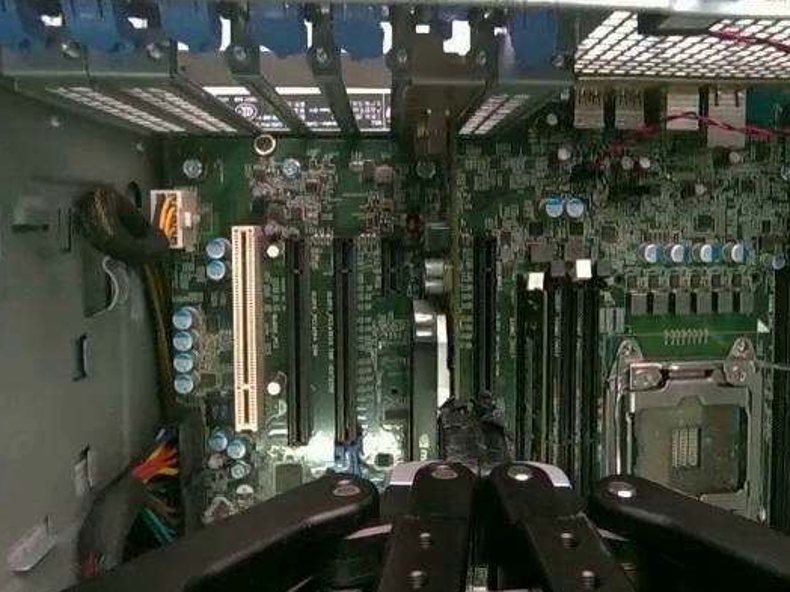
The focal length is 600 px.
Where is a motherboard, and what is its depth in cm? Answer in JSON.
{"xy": [368, 283], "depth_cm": 26.2}
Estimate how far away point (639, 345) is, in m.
0.27
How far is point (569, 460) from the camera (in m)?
0.27
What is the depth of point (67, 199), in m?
0.19
